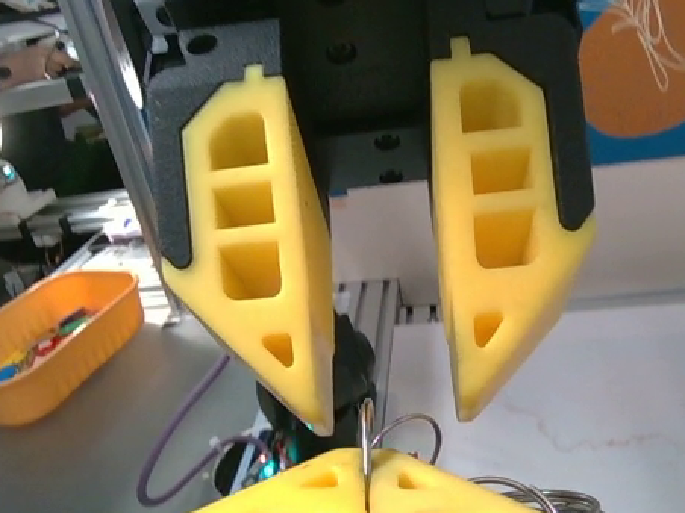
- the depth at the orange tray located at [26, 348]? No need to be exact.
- 77 cm
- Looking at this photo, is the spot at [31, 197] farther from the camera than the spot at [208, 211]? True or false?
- True
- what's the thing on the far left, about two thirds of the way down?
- an orange plastic bin with small colorful things inside
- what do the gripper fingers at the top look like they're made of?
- they look like they're made of yellow plastic or rubber with hollow slots in them.
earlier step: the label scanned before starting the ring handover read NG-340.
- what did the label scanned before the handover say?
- the label read NG-340.
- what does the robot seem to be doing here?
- handling a metal ring between two grippers
